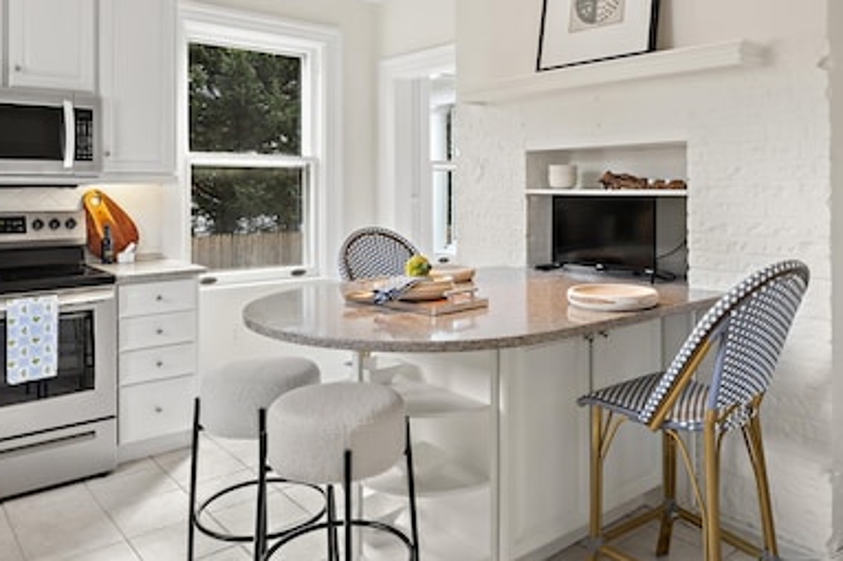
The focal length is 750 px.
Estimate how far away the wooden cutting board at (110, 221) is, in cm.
386.7
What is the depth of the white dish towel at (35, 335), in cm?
317.8
